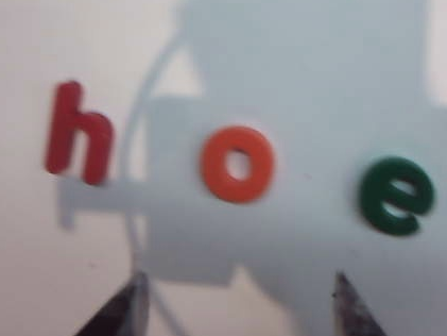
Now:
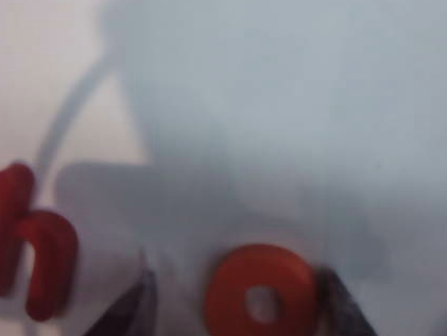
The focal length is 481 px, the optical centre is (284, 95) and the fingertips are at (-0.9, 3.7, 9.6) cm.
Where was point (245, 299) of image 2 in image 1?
[225, 157]
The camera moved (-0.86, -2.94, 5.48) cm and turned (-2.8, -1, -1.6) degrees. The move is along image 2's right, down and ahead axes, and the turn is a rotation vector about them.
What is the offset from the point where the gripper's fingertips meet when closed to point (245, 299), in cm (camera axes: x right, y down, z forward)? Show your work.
Same point in image 1: (225, 157)
Lens distortion: small
Corrected for the turn = (225, 157) rotated by (2.8, 1, 1.6) degrees = (232, 132)
Parallax in y = 132 - 299 = -167 px
Pixels from centre = 132 - 95 = 37 px
Depth = (focal length · move down - pixels from centre · move ahead) / parallax = (481 · (-2.94) - 37 · 5.48) / (-167) = (-1414.14 - 202.76) / (-167) = -1616.9 / (-167) = 9.7 cm
Right of the camera = (x - centre x) · depth / focal length = (245 - 284) · 9.7 / 481 = -0.8 cm
Down from the camera = (y - centre y) · depth / focal length = (299 - 95) · 9.7 / 481 = 4.1 cm
Offset = (right, down, depth) - fingertips = (-0.8, 4.1, 9.7) - (-0.9, 3.7, 9.6) = (0.1, 0.4, 0.1) cm
Between the fingers? yes
